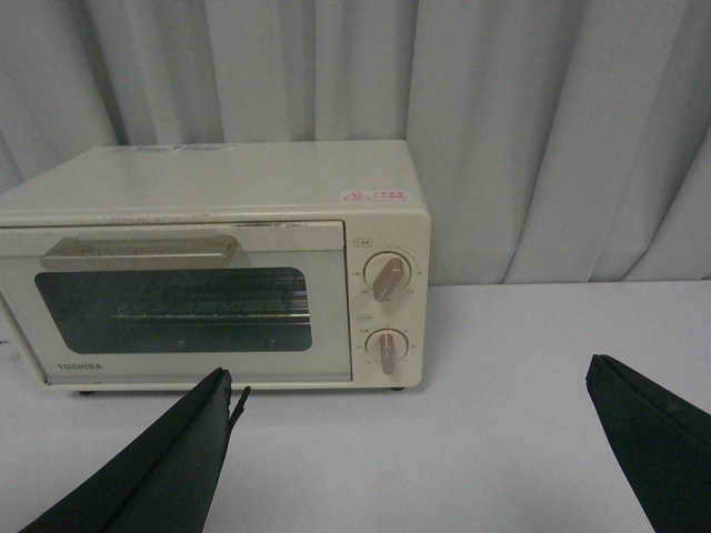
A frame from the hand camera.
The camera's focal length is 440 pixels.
pixel of the red-and-white sticker ... (376, 198)
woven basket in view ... false
